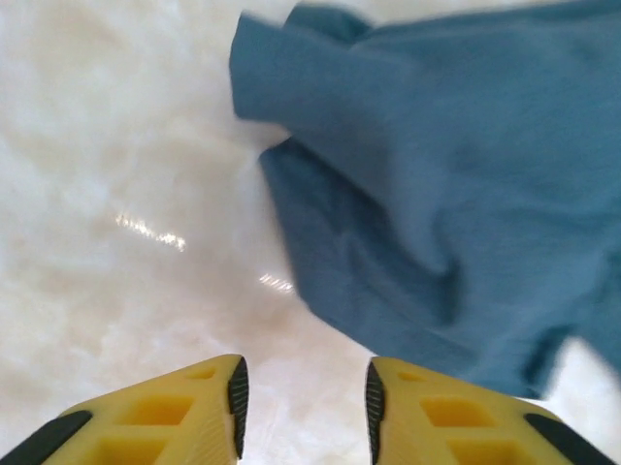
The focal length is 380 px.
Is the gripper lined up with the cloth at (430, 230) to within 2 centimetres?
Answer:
no
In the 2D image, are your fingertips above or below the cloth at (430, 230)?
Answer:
below
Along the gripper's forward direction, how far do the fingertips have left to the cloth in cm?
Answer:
6.1 centimetres
